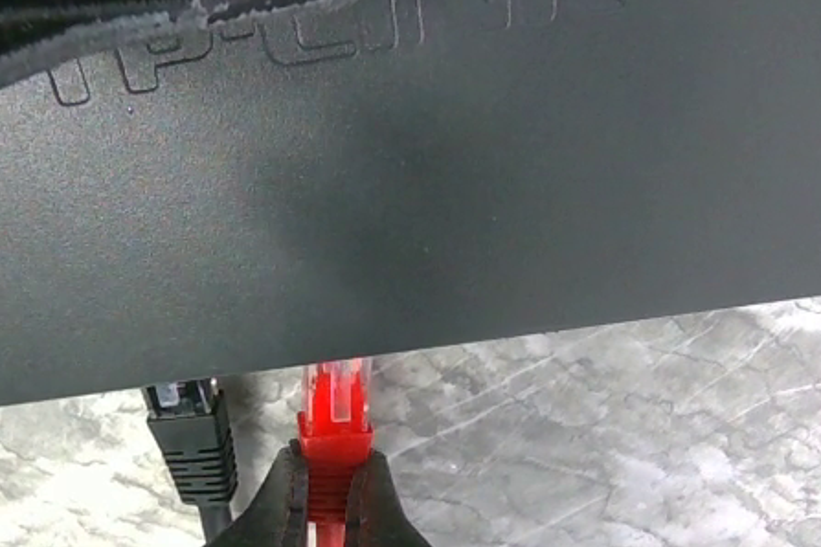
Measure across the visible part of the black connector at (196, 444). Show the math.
Real span: about 1.4 cm
Edge pixels: (161, 451), (232, 439)
Apparent span = sqrt((232 - 161)^2 + (451 - 439)^2) = 72 px
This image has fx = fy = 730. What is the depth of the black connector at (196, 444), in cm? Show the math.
Depth = focal length * real span / apparent span = 730 * 1.4 / 72 = 14.2 cm
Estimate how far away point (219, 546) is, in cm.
9.3
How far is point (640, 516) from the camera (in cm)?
16.0
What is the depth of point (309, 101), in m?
0.094
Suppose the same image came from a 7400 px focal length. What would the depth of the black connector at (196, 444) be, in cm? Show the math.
Depth = focal length * real span / apparent span = 7400 * 1.4 / 72 = 143.9 cm
